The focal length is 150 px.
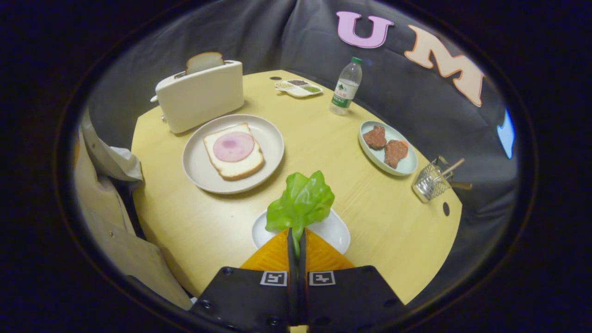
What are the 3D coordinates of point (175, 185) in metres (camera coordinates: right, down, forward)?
(-0.244, 0.029, 0.221)

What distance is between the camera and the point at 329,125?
40.3 centimetres

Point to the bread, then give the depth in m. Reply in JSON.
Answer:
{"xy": [231, 169], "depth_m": 0.240}

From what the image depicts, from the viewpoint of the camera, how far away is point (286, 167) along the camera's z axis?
0.294 meters

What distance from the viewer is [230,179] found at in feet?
0.779

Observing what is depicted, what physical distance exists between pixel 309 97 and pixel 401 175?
16.31 inches

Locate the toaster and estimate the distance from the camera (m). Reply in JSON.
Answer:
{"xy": [200, 95], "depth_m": 0.233}

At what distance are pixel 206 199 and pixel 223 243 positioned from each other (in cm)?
9.1

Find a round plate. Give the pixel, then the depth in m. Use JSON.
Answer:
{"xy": [199, 171], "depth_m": 0.234}

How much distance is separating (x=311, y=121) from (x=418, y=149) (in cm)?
48.5

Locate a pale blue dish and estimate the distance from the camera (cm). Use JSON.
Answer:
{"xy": [406, 163], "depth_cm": 35.2}

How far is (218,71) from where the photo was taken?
0.698ft

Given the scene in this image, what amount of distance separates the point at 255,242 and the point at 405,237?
0.305 meters

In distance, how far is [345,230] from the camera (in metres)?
0.228

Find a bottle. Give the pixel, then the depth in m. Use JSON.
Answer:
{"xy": [346, 86], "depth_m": 0.338}

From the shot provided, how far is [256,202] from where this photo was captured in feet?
0.782

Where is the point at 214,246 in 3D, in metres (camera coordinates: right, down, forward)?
(-0.132, 0.132, 0.180)

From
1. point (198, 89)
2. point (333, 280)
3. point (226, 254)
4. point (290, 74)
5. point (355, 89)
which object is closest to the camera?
point (333, 280)

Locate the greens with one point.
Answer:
[300,202]

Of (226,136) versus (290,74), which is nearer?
(226,136)

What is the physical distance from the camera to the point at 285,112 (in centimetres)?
40.4

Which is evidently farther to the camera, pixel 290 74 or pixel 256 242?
pixel 290 74

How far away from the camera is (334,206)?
0.265 meters
